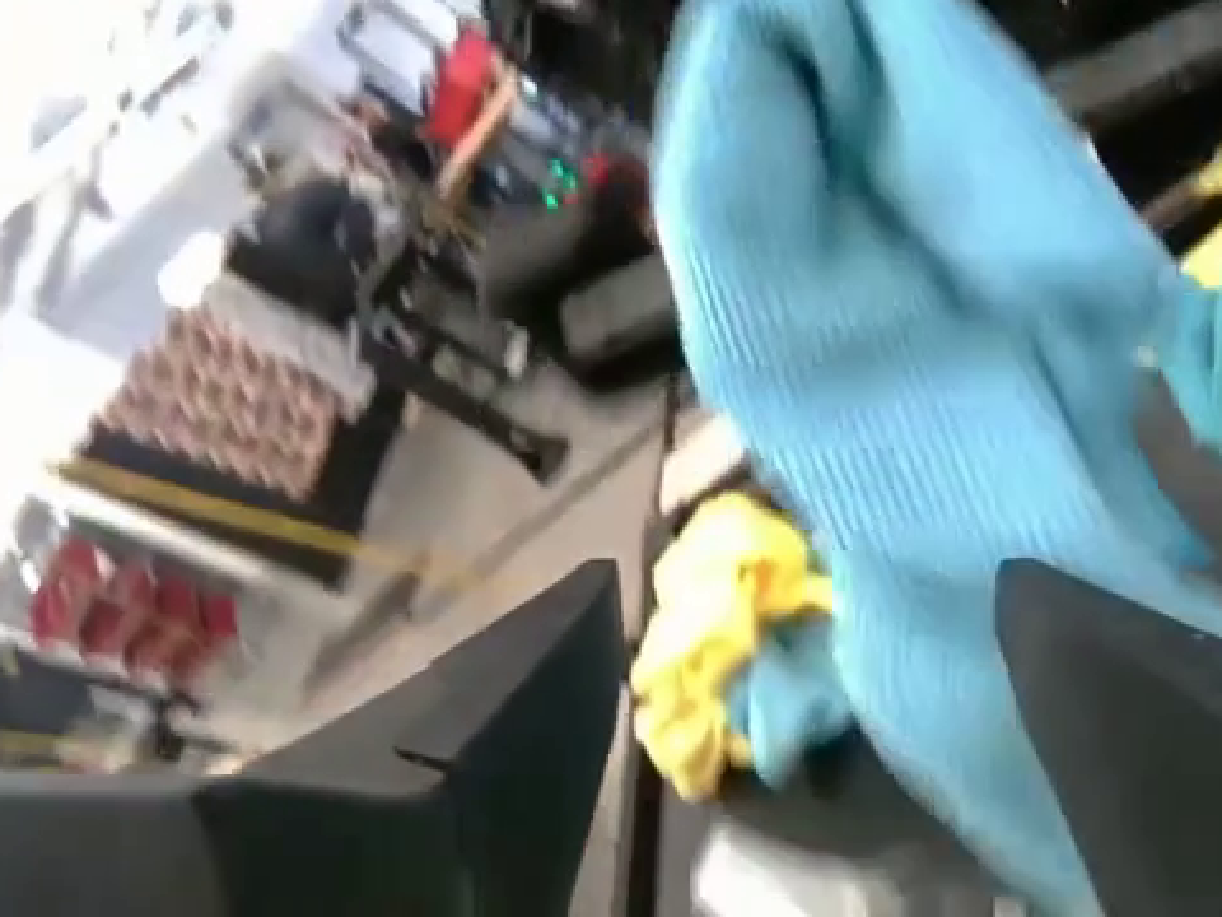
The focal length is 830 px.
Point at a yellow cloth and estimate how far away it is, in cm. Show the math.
Location: (734, 582)
Opposite edges: (652, 760), (778, 519)
Size in the image = √((778 - 652)² + (760 - 519)²) = 272 px
Physical size ≈ 20.2 cm
Distance = focal length × physical size / size in the image = 830 × 20.2 / 272 = 61.6 cm
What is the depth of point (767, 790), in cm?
59.5
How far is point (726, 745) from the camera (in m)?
0.612
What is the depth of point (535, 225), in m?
0.202
